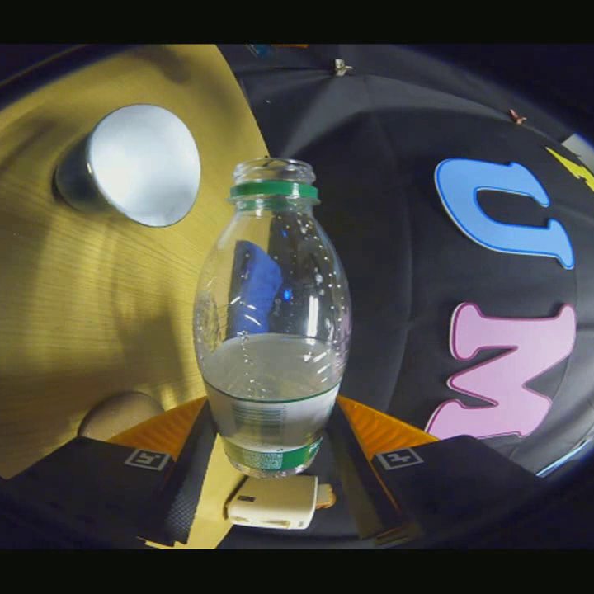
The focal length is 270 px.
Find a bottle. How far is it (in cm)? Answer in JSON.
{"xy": [271, 308], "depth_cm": 9.1}
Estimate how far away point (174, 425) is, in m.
0.110
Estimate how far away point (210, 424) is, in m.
0.127
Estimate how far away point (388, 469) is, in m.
0.069
